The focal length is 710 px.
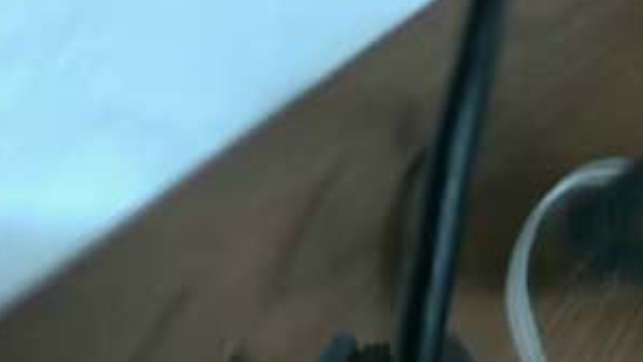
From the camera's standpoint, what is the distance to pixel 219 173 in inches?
18.51

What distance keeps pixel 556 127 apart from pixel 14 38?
13.55 inches

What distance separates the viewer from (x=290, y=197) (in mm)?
454

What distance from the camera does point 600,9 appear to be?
57.7 cm

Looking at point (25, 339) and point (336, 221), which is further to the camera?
point (336, 221)

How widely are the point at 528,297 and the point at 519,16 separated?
271 millimetres

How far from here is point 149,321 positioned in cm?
40.2

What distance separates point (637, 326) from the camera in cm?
38.5

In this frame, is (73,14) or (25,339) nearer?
(73,14)

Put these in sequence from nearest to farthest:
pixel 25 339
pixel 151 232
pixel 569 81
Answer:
pixel 25 339 → pixel 151 232 → pixel 569 81

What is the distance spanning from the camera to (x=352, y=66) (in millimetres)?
535

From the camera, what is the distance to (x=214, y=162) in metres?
0.476

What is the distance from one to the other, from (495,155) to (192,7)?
21.9 centimetres

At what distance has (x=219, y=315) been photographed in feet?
1.323

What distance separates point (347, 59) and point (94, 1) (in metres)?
0.231

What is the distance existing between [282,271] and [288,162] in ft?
0.276

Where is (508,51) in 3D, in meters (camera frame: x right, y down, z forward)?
(0.148, -0.102, 0.542)

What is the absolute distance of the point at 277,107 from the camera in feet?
1.661

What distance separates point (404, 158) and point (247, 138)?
0.353 ft

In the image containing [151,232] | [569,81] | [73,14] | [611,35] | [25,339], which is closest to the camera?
[73,14]

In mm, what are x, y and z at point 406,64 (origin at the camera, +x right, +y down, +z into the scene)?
(66, -90, 536)

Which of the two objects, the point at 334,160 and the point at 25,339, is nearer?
the point at 25,339

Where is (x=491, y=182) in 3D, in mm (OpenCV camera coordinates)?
(112, 0, 457)
